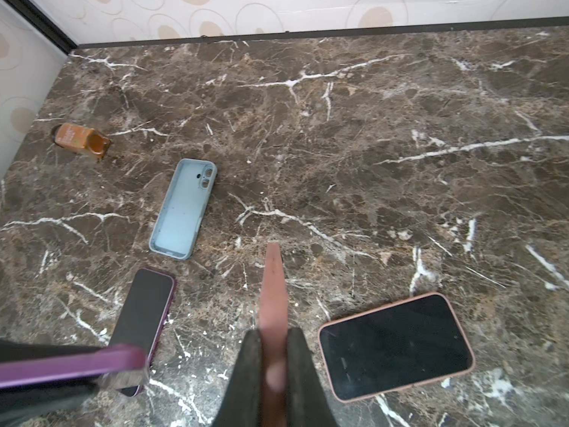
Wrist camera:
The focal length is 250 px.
Which is nearer in depth, the pink-cased phone @ [462, 372] or the light blue case? Tell me briefly.

Should be the pink-cased phone.

Measure the straight-line distance from the light blue case @ [174, 235] to the orange bottle @ [80, 139]. [meters] Tell me briefly.

Around 0.259 m.

What is the longest measurement of the light blue case (meters)? Tell me briefly.

It's about 0.152 m long.

How far from the camera would you say the orange bottle is (meters)? Tell me briefly.

The orange bottle sits about 0.463 m away.

